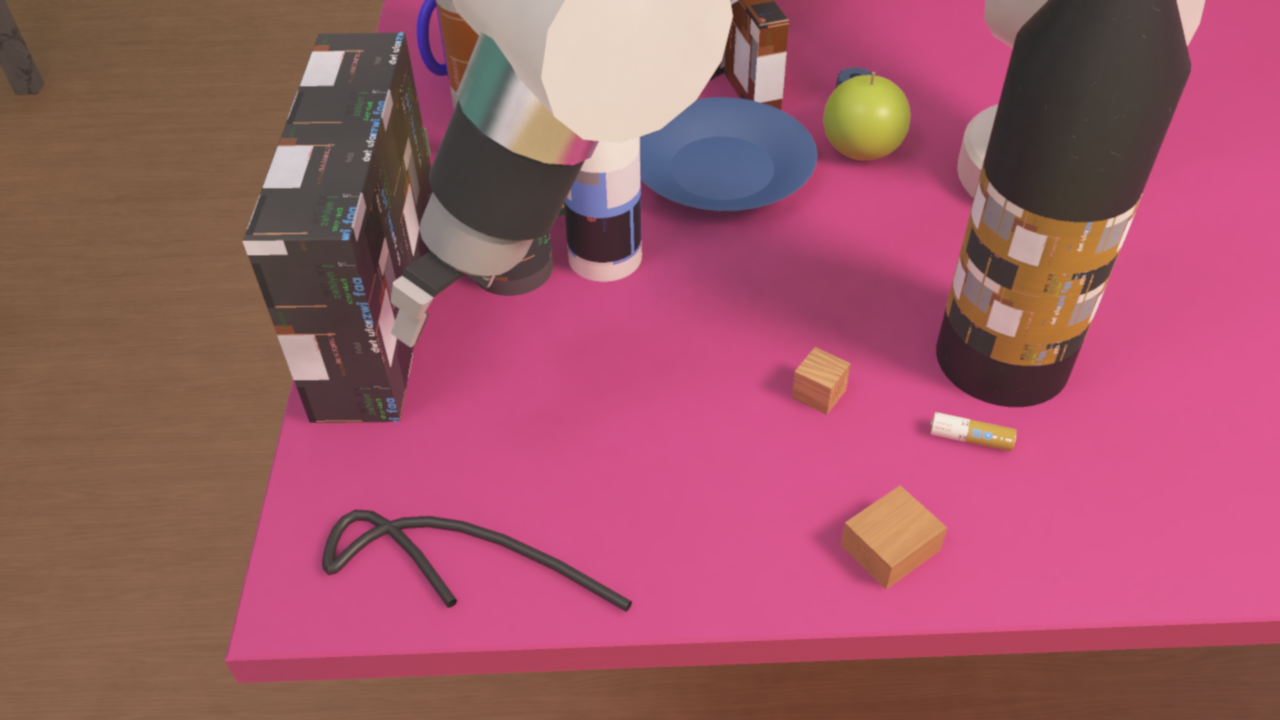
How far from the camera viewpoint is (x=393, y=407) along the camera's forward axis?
70.7cm

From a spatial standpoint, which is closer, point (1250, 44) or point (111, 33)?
point (1250, 44)

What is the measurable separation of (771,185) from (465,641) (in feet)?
1.428

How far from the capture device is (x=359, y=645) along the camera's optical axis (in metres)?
0.610

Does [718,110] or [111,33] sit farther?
[111,33]

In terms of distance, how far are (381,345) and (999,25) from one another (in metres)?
0.484

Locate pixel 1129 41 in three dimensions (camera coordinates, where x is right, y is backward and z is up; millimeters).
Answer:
(237, -538, 154)

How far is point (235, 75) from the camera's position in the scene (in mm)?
2572

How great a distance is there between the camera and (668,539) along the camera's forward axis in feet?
2.145

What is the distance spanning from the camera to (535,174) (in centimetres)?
53.9

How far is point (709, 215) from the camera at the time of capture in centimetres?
85.4

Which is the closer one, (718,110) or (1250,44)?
(718,110)

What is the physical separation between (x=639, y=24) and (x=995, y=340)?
12.90 inches

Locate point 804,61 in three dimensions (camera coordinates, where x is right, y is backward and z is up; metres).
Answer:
(0.148, -0.997, 0.268)

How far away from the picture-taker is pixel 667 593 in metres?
0.629

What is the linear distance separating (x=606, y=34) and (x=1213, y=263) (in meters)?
0.550

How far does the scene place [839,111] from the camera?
86.2 cm
